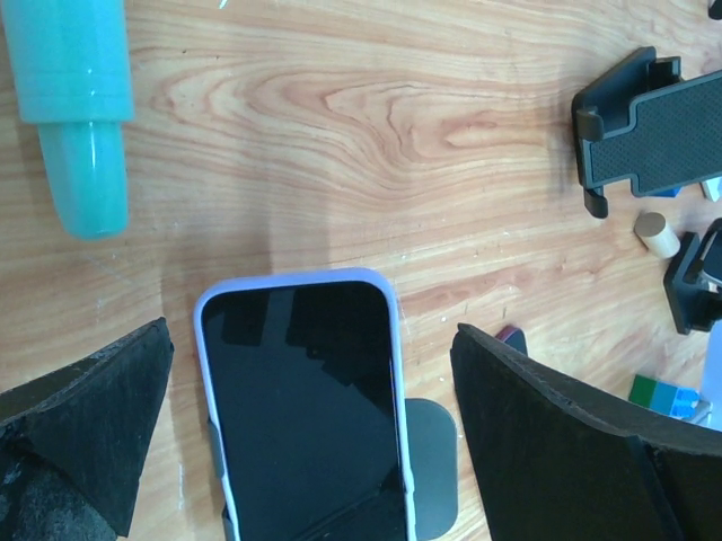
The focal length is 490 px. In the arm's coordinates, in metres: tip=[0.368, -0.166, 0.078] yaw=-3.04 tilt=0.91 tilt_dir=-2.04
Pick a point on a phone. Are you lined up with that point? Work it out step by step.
Phone: pixel (298, 335)
Spot straight below the gripper: (256, 309)
Offset right in the image ≈ 0.013 m
Offset up in the image ≈ -0.009 m
Image right, in the arm's axes = (cos(yaw), sin(yaw)) = (cos(-3.04), sin(-3.04)) = (-0.995, -0.101)
Image up, in the arm's axes = (-sin(yaw), cos(yaw)) = (0.101, -0.995)
Move = offset right * image right + offset up * image up = 0.013 * (-0.995, -0.101) + (-0.009) * (0.101, -0.995) = (-0.014, 0.008) m
New position = tip + move = (0.368, -0.166) + (-0.014, 0.008) = (0.354, -0.158) m
Length of the move = sqrt((-0.014)^2 + 0.008^2) = 0.016 m
Lined up (within 0.02 m)? 0.016 < 0.02, so yes
